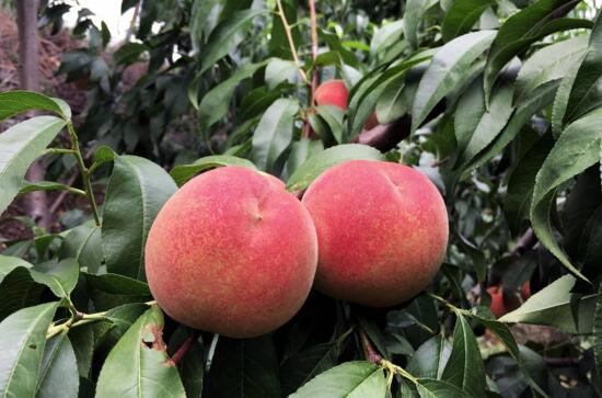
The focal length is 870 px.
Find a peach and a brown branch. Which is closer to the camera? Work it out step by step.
Peach: at (232, 252), depth ≈ 38.2 cm
Brown branch: at (368, 348), depth ≈ 42.4 cm
Comparison: 38.2 < 42.4
Answer: peach
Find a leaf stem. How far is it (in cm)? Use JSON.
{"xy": [83, 172], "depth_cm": 46.2}
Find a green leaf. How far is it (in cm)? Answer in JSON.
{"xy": [131, 212], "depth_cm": 43.1}
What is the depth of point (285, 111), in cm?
58.3
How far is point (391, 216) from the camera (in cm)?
41.6
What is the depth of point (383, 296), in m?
0.425
